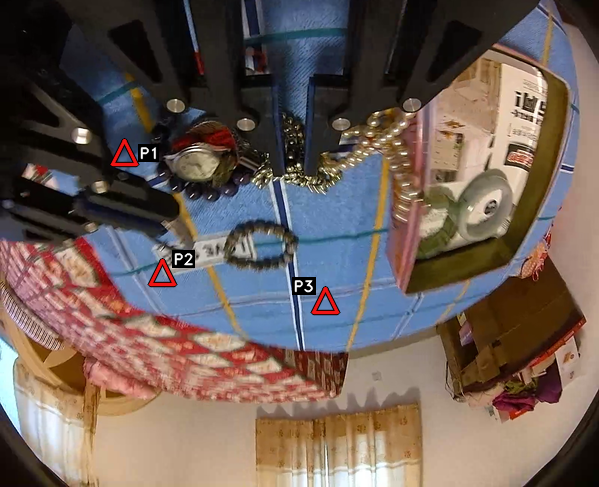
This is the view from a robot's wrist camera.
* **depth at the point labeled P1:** 12 centimetres.
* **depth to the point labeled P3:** 25 centimetres.
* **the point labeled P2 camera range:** 20 centimetres.
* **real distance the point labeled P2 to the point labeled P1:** 12 centimetres.
